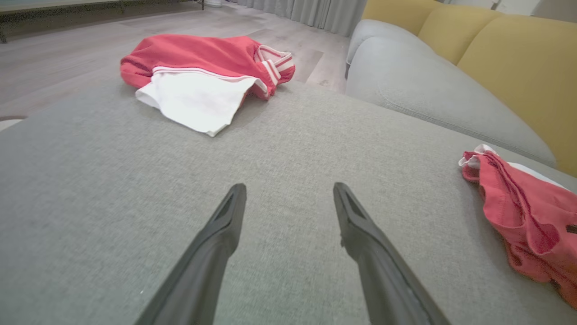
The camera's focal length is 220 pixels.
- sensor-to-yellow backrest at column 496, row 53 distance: 1020mm
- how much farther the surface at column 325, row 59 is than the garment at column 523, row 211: 1796mm
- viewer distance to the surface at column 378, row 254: 68mm
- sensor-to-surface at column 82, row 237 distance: 143mm
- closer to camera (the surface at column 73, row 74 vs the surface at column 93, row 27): the surface at column 73, row 74
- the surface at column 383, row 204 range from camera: 206mm
